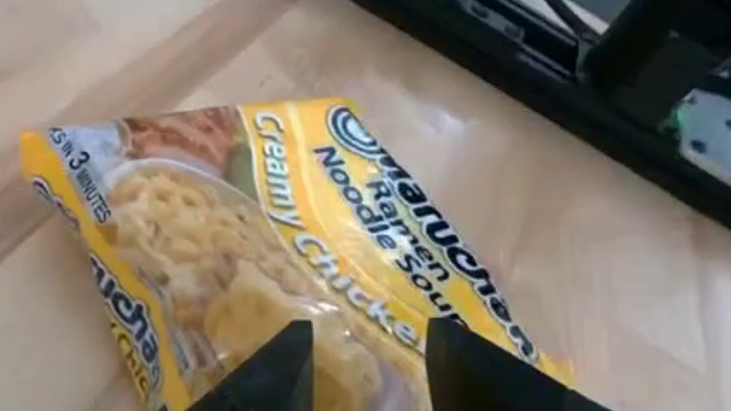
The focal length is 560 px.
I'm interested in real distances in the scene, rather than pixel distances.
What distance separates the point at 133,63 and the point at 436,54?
0.543ft

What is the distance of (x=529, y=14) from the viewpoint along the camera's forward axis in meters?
0.34

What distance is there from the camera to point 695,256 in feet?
0.95

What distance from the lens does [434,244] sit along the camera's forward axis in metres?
0.17

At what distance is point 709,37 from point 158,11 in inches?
9.87

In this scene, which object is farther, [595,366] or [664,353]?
[664,353]

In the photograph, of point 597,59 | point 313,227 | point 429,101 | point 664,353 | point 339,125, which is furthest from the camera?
point 597,59

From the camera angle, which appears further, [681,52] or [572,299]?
[681,52]

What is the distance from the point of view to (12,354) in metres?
0.12

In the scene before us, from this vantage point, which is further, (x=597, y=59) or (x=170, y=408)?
(x=597, y=59)

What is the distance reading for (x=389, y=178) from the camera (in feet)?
0.58

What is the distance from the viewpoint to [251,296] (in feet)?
0.40

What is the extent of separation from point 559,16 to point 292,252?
0.978 ft

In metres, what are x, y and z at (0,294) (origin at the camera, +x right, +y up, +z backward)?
(-0.093, -0.023, -0.133)

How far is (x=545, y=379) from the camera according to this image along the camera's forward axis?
0.08 m

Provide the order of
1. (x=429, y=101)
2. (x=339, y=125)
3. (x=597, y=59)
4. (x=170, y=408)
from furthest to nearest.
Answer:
(x=597, y=59) → (x=429, y=101) → (x=339, y=125) → (x=170, y=408)

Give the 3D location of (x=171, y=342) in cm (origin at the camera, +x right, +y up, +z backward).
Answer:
(-4.3, -3.0, -11.7)

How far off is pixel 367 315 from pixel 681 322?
0.590ft

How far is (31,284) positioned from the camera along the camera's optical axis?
13.8 centimetres

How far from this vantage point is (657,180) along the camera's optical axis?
318mm

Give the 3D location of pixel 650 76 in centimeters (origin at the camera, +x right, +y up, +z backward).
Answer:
(14.1, 6.3, -29.6)

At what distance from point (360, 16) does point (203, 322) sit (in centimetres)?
22.8

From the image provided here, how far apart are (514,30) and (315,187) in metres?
0.20
